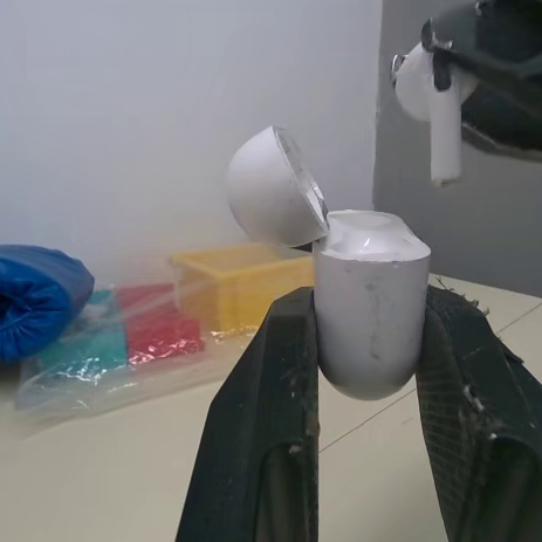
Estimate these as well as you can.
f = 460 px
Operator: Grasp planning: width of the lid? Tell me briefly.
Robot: Maybe 0.015 metres.
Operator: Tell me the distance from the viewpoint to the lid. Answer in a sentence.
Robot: The depth is 0.074 metres.
